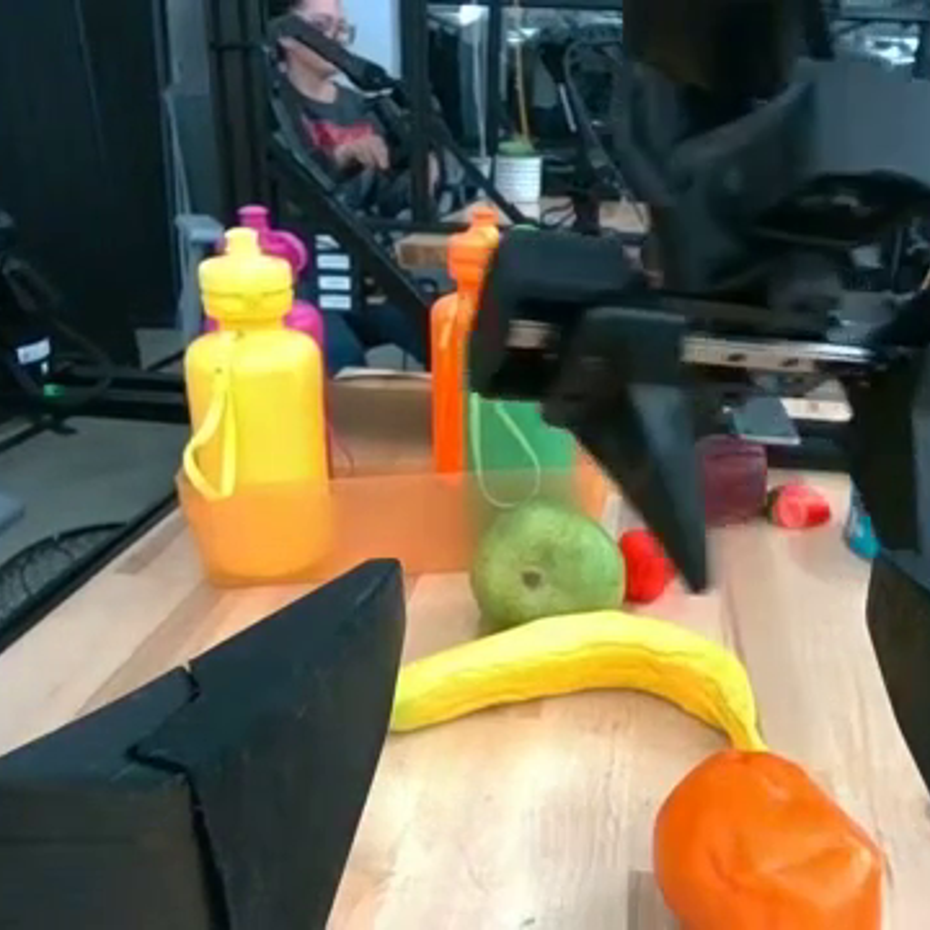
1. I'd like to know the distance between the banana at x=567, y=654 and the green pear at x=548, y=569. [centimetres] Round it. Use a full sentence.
The banana at x=567, y=654 and the green pear at x=548, y=569 are 5 cm apart.
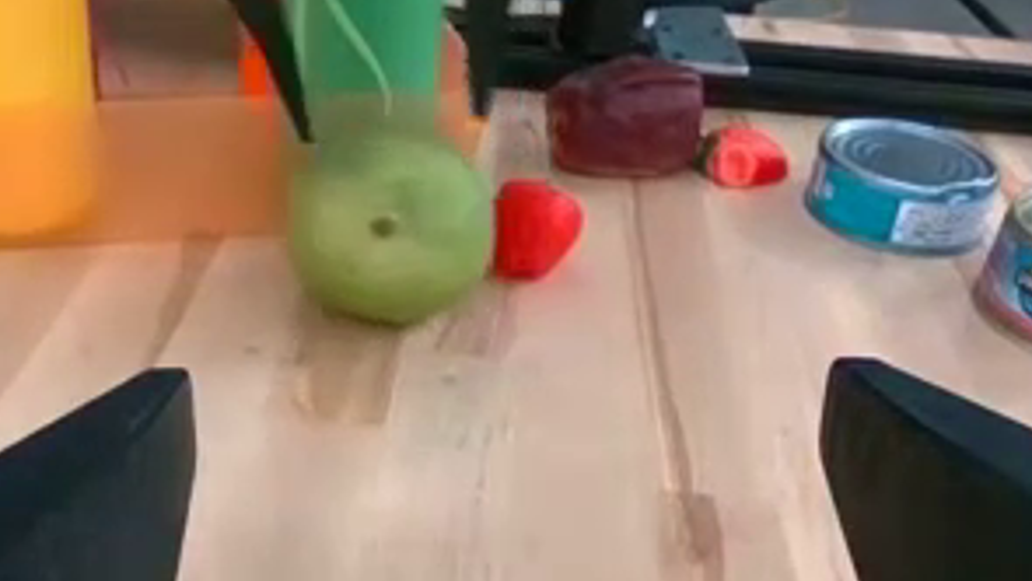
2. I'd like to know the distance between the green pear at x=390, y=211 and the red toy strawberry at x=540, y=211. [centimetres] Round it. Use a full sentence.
The green pear at x=390, y=211 and the red toy strawberry at x=540, y=211 are 9 cm apart.
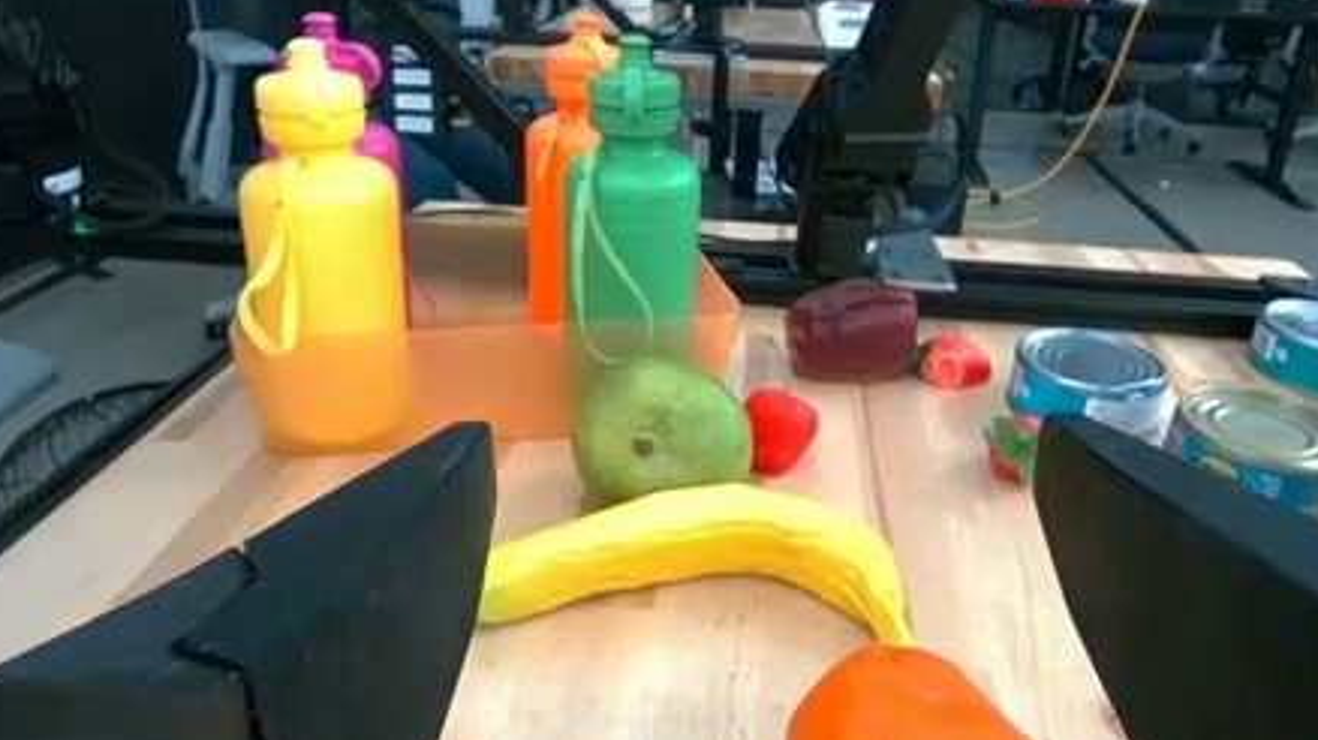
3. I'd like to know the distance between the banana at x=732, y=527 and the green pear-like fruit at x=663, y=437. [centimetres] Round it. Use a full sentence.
The banana at x=732, y=527 and the green pear-like fruit at x=663, y=437 are 5 cm apart.
